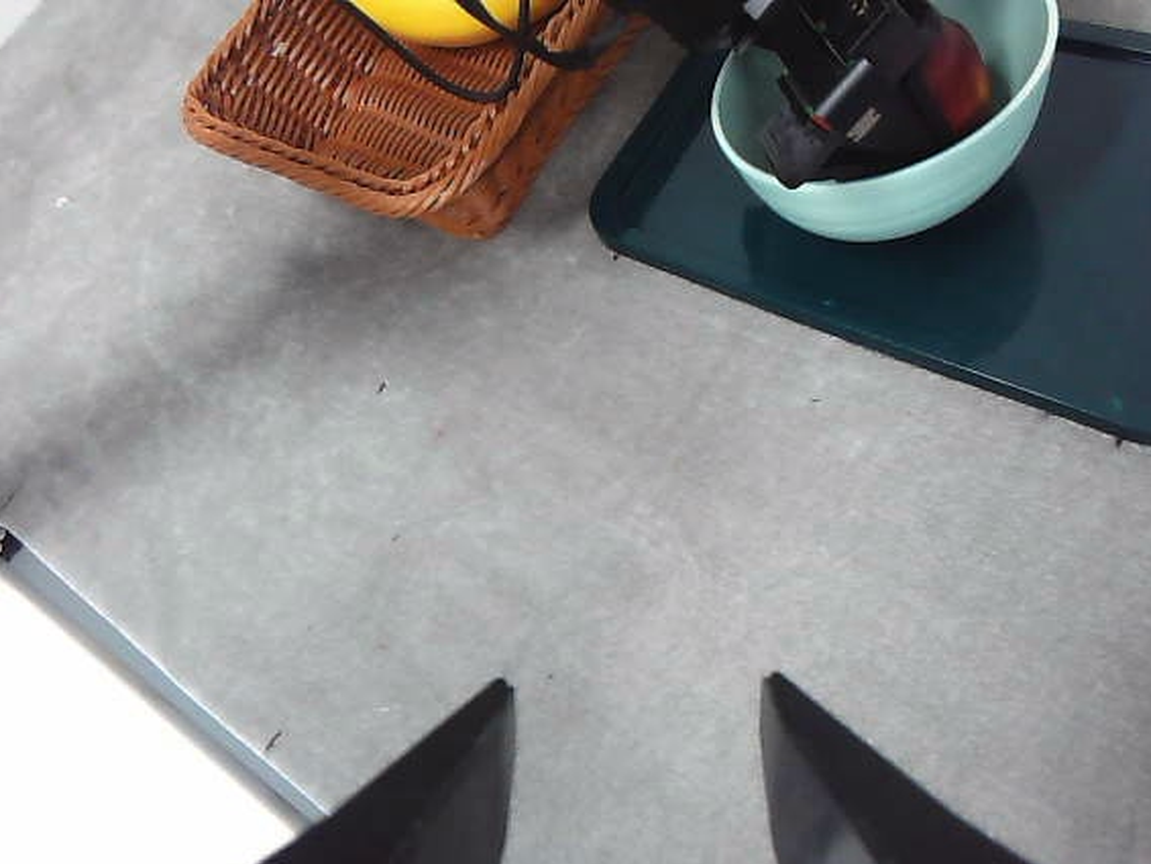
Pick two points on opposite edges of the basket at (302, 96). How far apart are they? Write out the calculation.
Real span ≈ 18.5 cm
Edge pixels: (186, 97), (563, 134)
Apparent span = √((563 − 186)² + (134 − 97)²) = 379 px
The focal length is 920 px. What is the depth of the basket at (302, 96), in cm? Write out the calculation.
Distance = focal length × real span ÷ apparent span = 920 × 18.5 ÷ 379 = 44.9 cm
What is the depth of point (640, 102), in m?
0.440
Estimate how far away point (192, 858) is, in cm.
35.1
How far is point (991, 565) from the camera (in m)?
0.305
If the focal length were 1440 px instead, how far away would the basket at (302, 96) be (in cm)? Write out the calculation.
Distance = focal length × real span ÷ apparent span = 1440 × 18.5 ÷ 379 = 70.3 cm
